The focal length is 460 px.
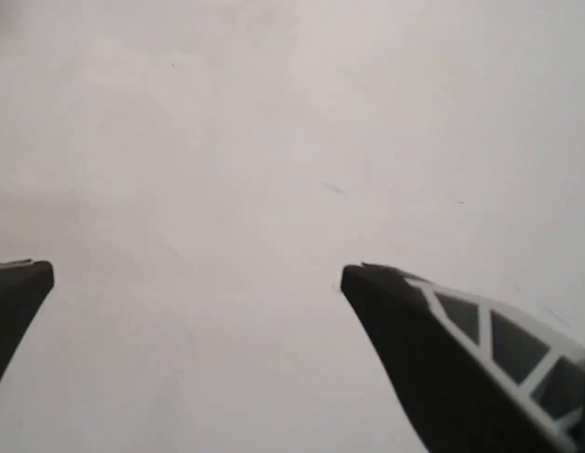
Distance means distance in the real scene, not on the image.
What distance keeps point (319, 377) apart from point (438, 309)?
165 millimetres

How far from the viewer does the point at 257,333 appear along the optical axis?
0.235m

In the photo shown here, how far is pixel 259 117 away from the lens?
212 millimetres

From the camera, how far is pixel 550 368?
77 mm

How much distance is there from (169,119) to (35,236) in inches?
3.55

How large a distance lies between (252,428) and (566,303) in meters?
0.180

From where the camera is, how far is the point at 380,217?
231 millimetres

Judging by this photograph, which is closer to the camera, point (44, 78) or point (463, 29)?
point (44, 78)

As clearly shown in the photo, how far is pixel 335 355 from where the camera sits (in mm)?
243

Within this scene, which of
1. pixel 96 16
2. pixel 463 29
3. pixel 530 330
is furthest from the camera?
pixel 463 29

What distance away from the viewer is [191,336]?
0.230 m

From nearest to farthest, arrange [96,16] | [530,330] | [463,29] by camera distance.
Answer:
[530,330]
[96,16]
[463,29]

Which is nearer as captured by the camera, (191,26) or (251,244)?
(191,26)

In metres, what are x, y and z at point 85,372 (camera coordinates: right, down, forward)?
(-0.104, 0.079, 0.226)

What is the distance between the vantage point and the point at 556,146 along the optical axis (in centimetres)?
23.8

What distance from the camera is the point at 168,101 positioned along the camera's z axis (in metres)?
0.204

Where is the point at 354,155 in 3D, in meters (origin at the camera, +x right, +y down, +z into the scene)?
(0.031, -0.034, 0.223)

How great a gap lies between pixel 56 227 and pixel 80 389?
88mm

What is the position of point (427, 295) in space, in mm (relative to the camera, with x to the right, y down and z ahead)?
(27, 14, 97)

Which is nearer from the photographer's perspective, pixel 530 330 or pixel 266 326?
pixel 530 330

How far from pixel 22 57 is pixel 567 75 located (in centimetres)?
27.5

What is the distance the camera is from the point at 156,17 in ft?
0.637

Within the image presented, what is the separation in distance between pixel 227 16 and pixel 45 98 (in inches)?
3.85
